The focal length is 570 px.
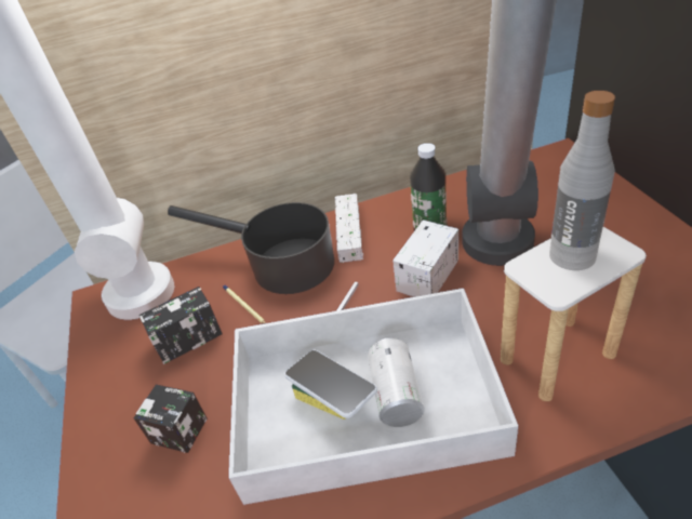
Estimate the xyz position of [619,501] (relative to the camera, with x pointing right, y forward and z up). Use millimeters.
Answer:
(767, 1588, -679)

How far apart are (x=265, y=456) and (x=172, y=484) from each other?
0.138 m

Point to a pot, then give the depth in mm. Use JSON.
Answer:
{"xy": [280, 240], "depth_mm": 1194}

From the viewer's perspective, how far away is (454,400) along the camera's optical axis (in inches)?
33.70

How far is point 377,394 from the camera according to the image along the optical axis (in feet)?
2.705

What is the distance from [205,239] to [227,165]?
0.685 ft

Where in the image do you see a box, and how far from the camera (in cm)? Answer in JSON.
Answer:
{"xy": [171, 417], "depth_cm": 81.8}

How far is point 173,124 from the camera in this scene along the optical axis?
1.207 m

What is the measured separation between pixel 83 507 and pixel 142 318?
30.3cm

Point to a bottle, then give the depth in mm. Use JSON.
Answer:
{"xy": [584, 188], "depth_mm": 661}

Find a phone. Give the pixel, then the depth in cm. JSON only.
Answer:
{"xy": [331, 383], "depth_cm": 84.5}

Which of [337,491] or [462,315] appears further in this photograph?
[462,315]

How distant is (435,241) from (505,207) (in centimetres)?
13.6

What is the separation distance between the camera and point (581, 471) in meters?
1.664

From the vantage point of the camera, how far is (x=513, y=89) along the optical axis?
79.2 cm

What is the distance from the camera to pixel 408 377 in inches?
32.49

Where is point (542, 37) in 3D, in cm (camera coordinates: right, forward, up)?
(25.4, 73.1, 28.7)

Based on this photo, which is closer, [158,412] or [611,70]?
[158,412]

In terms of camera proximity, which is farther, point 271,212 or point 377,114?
point 377,114

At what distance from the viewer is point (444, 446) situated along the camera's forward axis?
0.743 m

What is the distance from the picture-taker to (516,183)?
3.140 ft
